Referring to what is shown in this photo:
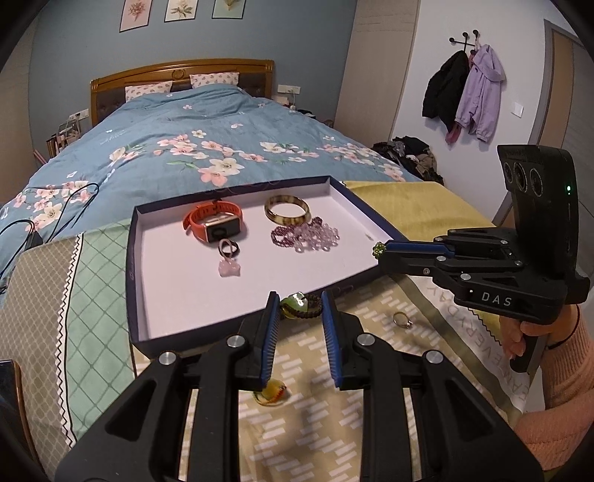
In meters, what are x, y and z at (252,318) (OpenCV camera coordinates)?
(-0.021, 0.036, 0.098)

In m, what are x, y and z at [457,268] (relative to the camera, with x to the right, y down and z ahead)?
(0.102, 0.019, 0.120)

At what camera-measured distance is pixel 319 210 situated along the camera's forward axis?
0.331 metres

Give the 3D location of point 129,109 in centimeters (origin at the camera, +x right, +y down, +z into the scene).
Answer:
(-128.1, -97.9, 114.8)

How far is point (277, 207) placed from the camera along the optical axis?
0.322m

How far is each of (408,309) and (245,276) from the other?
0.565 ft

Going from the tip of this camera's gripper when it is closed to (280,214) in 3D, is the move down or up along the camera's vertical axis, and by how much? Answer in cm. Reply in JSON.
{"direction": "up", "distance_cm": 6.9}

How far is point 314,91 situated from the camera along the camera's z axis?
2.160 m

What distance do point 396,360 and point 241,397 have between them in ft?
0.402

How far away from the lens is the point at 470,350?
17.4cm

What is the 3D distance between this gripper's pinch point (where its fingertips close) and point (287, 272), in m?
0.102

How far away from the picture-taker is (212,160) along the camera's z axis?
1.800ft

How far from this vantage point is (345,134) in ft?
7.828

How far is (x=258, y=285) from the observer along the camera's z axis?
0.699ft

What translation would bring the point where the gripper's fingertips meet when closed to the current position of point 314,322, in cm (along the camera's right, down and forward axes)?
(1.4, 3.9, 6.2)

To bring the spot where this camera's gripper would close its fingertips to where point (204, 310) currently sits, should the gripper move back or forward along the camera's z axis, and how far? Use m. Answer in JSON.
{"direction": "forward", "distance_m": 0.051}

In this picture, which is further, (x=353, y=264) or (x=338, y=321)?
(x=353, y=264)

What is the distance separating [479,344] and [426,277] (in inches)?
4.42

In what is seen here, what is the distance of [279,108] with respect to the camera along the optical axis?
1.444m

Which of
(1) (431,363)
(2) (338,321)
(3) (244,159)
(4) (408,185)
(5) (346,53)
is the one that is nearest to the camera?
(1) (431,363)

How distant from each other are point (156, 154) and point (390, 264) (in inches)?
24.85

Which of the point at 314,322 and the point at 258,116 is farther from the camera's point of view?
the point at 258,116

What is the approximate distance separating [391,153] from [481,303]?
5.743 feet

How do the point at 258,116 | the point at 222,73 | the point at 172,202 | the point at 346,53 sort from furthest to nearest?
1. the point at 346,53
2. the point at 222,73
3. the point at 258,116
4. the point at 172,202

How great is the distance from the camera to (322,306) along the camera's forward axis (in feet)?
0.368

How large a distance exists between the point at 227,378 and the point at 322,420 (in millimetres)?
115

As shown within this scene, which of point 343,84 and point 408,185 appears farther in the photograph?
point 343,84
